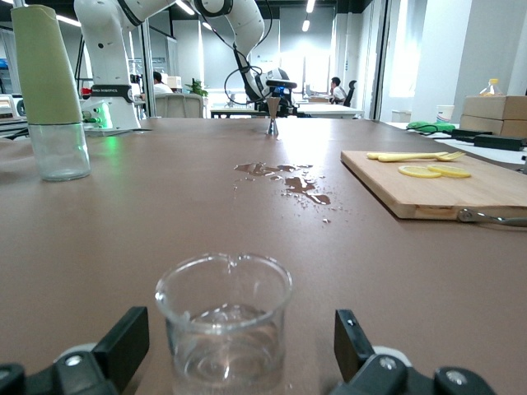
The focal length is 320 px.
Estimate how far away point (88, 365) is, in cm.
9.9
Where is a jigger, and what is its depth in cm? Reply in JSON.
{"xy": [273, 102], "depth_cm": 98.7}
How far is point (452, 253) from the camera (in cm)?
26.5
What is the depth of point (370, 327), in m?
0.180
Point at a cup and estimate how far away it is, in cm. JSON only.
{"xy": [222, 304], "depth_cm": 20.0}
